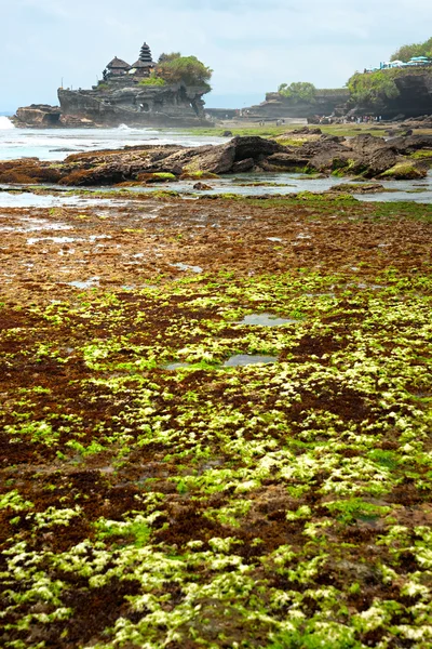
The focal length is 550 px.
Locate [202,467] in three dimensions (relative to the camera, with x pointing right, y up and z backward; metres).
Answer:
(-0.21, -2.20, -8.48)

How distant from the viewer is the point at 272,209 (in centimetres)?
3712

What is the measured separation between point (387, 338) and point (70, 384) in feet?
24.5

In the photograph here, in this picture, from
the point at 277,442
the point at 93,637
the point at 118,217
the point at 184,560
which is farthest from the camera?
the point at 118,217

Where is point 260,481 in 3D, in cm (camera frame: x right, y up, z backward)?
(66, -230, -807)

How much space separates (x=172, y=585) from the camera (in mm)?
6109

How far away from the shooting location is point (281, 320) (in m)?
15.1

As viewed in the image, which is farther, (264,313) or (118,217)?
(118,217)

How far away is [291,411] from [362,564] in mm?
3883

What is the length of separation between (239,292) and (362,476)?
405 inches

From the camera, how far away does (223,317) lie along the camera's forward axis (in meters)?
15.3

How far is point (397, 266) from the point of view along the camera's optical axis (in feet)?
68.7

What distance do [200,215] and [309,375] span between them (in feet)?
83.0

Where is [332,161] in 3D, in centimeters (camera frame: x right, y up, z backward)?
(1410, 1974, -6706)

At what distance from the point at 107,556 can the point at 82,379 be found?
5.33 metres

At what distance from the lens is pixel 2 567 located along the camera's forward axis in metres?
6.31

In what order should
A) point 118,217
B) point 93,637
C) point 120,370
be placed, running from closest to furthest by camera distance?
point 93,637 → point 120,370 → point 118,217

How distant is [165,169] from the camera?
65125 millimetres

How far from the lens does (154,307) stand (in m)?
16.2

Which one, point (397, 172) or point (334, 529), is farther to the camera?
point (397, 172)

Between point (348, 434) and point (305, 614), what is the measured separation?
13.2 feet

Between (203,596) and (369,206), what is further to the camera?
(369,206)

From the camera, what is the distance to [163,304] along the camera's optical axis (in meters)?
16.5
